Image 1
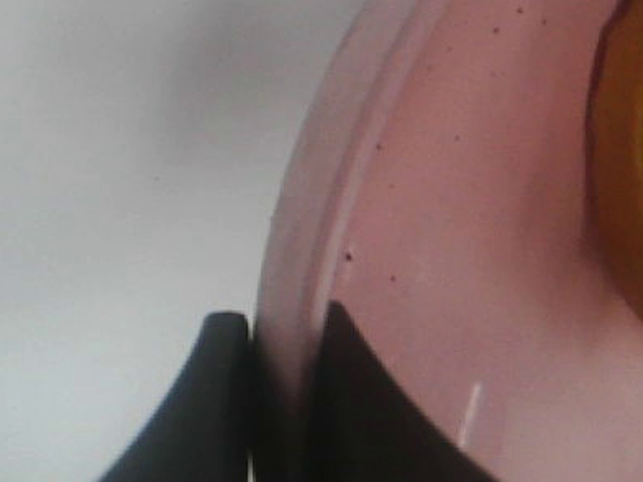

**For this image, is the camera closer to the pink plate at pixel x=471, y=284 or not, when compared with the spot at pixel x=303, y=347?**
No

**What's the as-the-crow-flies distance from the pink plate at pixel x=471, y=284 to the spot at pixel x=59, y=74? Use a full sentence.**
The real-world distance between the pink plate at pixel x=471, y=284 and the spot at pixel x=59, y=74 is approximately 0.139 m.

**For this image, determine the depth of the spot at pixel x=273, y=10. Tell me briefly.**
The depth of the spot at pixel x=273, y=10 is 0.246 m.

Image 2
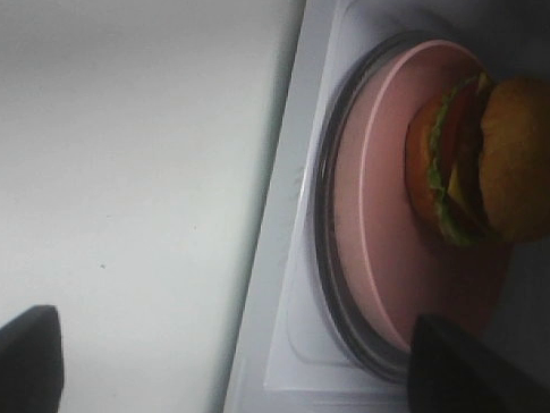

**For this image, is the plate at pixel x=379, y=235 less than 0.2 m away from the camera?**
No

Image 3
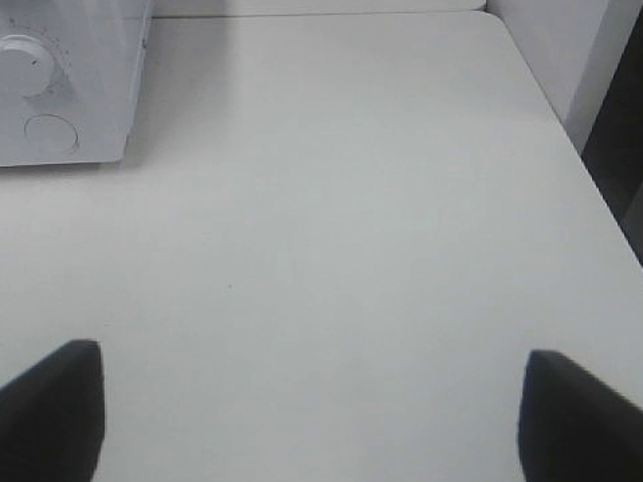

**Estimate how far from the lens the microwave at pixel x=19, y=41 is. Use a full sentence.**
The camera is separated from the microwave at pixel x=19, y=41 by 0.421 m.

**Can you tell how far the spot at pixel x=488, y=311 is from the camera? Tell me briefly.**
The depth of the spot at pixel x=488, y=311 is 0.440 m.

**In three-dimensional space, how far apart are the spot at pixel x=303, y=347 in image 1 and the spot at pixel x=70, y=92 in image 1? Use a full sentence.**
distance from the spot at pixel x=303, y=347 in image 1 to the spot at pixel x=70, y=92 in image 1 is roughly 0.158 m

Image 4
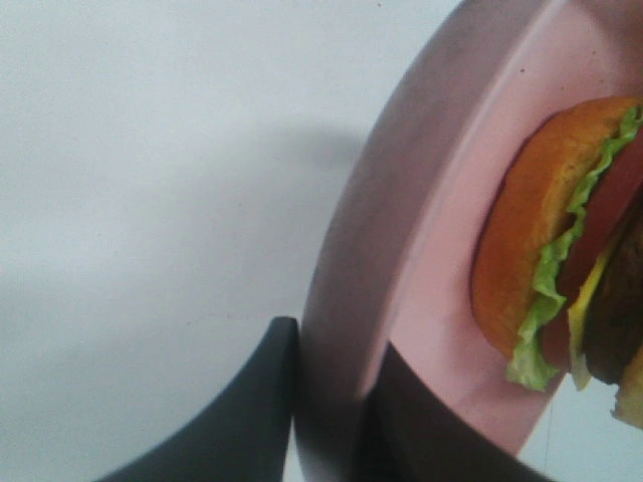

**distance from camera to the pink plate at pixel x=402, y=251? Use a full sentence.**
The range from the camera to the pink plate at pixel x=402, y=251 is 0.078 m.

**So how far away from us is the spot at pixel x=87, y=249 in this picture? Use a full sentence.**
Relative to the camera, the spot at pixel x=87, y=249 sits at a depth of 0.215 m.

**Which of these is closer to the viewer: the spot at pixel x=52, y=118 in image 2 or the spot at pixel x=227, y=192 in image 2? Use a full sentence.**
Between the spot at pixel x=52, y=118 in image 2 and the spot at pixel x=227, y=192 in image 2, the one that comes first in depth is the spot at pixel x=52, y=118 in image 2.

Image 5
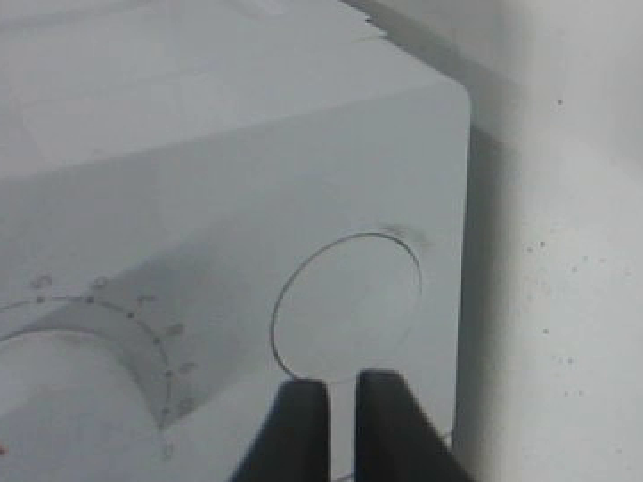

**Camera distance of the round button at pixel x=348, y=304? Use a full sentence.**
Looking through the camera, the round button at pixel x=348, y=304 is about 0.177 m away.

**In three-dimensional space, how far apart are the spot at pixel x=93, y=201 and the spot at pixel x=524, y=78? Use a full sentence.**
In the real scene, the spot at pixel x=93, y=201 and the spot at pixel x=524, y=78 are separated by 0.093 m, point to point.

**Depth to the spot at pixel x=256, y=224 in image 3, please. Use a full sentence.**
The spot at pixel x=256, y=224 in image 3 sits 0.487 m from the camera.

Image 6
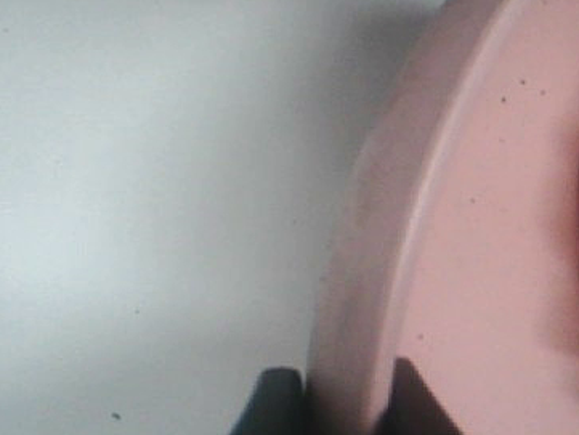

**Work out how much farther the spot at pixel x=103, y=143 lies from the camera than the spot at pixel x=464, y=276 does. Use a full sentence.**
The depth of the spot at pixel x=103, y=143 exceeds that of the spot at pixel x=464, y=276 by 0.056 m.

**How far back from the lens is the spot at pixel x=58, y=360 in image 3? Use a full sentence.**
The camera is separated from the spot at pixel x=58, y=360 in image 3 by 0.104 m.

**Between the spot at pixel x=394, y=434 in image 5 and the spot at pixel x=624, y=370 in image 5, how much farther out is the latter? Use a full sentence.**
Along the optical axis, the spot at pixel x=624, y=370 in image 5 is offset behind the spot at pixel x=394, y=434 in image 5 by 0.075 m.

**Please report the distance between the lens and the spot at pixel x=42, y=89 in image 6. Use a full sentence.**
The image puts the spot at pixel x=42, y=89 in image 6 at a depth of 0.179 m.

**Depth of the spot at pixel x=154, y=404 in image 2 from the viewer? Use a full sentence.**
The range from the camera to the spot at pixel x=154, y=404 in image 2 is 0.318 m.

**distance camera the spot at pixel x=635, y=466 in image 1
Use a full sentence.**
The estimated depth of the spot at pixel x=635, y=466 in image 1 from the camera is 0.165 m.

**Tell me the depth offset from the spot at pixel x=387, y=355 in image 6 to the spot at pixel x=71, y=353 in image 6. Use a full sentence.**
Relative to the camera, the spot at pixel x=71, y=353 in image 6 is deeper than the spot at pixel x=387, y=355 in image 6 by 0.103 m.

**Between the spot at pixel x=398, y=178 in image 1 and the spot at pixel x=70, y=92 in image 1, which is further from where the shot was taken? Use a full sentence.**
Of the spot at pixel x=70, y=92 in image 1 and the spot at pixel x=398, y=178 in image 1, the camera is farther from the spot at pixel x=70, y=92 in image 1.

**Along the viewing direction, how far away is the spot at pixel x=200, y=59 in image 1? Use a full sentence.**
The camera's distance to the spot at pixel x=200, y=59 in image 1 comes out to 0.241 m.

